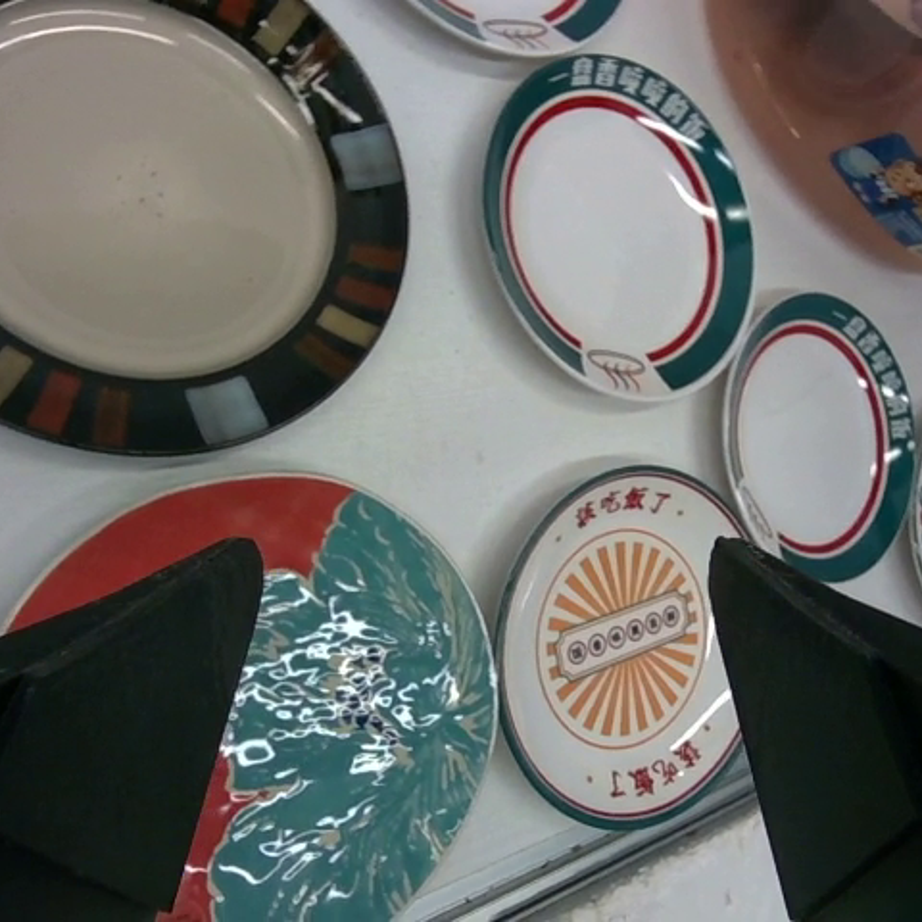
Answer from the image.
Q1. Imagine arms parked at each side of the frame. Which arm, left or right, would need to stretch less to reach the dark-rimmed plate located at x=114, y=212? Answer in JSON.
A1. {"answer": "left"}

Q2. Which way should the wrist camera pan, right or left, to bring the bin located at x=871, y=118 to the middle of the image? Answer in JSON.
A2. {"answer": "right"}

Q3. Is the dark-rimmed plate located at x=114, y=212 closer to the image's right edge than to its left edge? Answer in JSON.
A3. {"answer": "no"}

